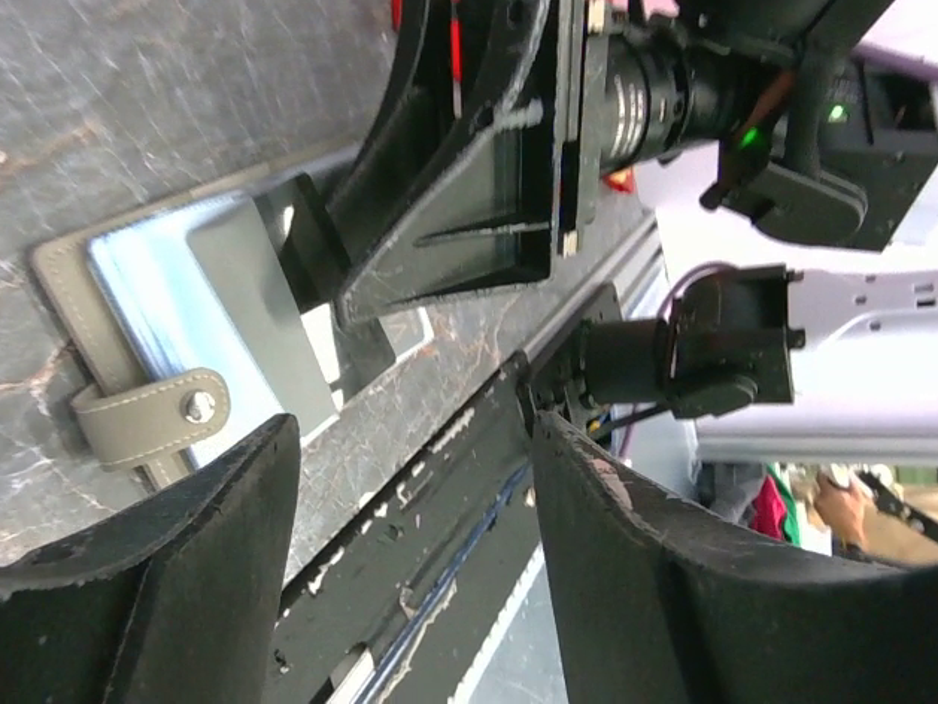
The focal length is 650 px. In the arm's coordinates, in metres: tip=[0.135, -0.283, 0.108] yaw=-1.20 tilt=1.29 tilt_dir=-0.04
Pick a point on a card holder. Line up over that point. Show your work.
Card holder: pixel (145, 419)
Going straight down, the gripper lands at: (194, 440)
Offset right in the picture ≈ -0.015 m
Offset up in the picture ≈ 0.005 m
Picture right, in the arm's axes = (cos(yaw), sin(yaw)) = (cos(-1.20), sin(-1.20)) = (0.362, -0.932)
Picture up, in the arm's axes = (-sin(yaw), cos(yaw)) = (0.932, 0.362)
Move = offset right × picture right + offset up × picture up = -0.015 × (0.362, -0.932) + 0.005 × (0.932, 0.362) = (-0.001, 0.016) m
New position = tip + move = (0.135, -0.283) + (-0.001, 0.016) = (0.134, -0.267) m
Length of the move = √((-0.001)² + 0.016²) = 0.016 m
Lined up already (within 0.02 m)? 0.016 < 0.02, so yes
